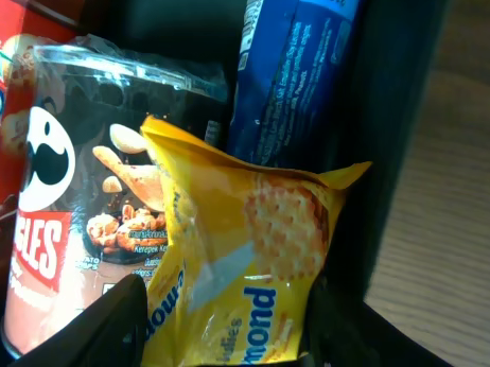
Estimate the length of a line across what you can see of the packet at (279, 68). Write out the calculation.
Real size ≈ 3.5 cm
Opposite edges: (239, 60), (335, 80)
Size in the image = √((335 - 239)² + (80 - 60)²) = 98 px
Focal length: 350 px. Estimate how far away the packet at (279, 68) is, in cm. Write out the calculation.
Depth = focal length · real size / size in the image = 350 · 3.5 / 98 = 12.5 cm
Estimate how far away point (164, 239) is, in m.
0.11
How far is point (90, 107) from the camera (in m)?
0.10
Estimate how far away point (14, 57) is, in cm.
11.9
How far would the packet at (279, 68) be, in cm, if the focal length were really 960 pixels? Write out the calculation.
Depth = focal length · real size / size in the image = 960 · 3.5 / 98 = 34.3 cm
